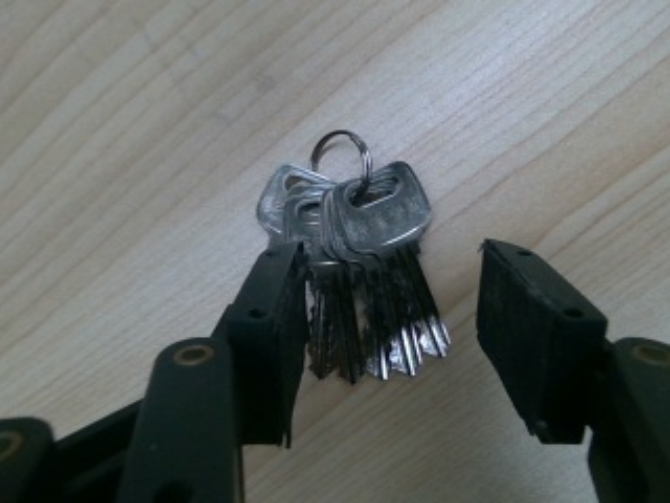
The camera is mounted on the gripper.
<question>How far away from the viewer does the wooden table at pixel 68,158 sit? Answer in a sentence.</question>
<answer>From where the picture was taken, the wooden table at pixel 68,158 is about 137 millimetres away.</answer>
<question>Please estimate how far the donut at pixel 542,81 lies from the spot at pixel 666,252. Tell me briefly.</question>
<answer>I can't spot any donut.</answer>
